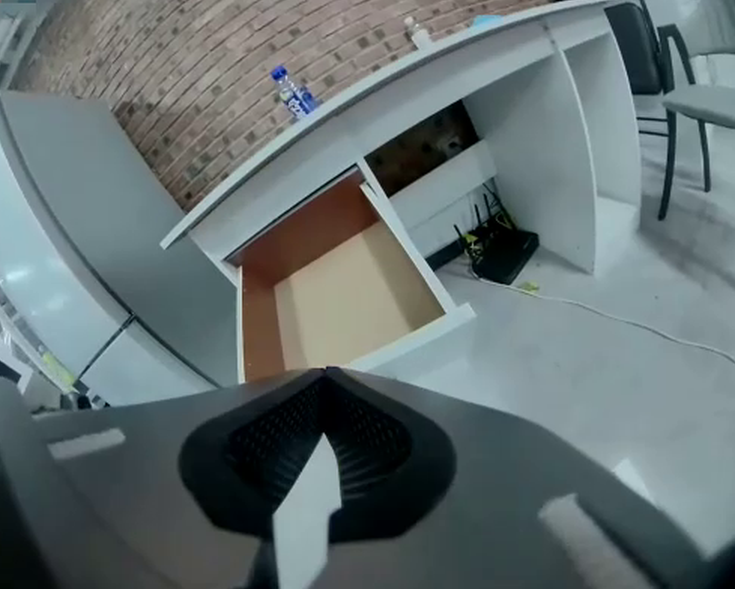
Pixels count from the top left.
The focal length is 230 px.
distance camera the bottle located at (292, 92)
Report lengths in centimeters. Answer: 38.5 centimeters.
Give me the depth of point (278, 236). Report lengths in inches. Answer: 14.4 inches.
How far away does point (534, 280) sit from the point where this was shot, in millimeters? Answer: 713 millimeters.
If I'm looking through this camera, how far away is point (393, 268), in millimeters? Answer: 374 millimeters.
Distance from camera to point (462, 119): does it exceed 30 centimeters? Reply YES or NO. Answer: YES.
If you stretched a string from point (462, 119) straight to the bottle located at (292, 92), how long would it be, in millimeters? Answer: 674 millimeters.
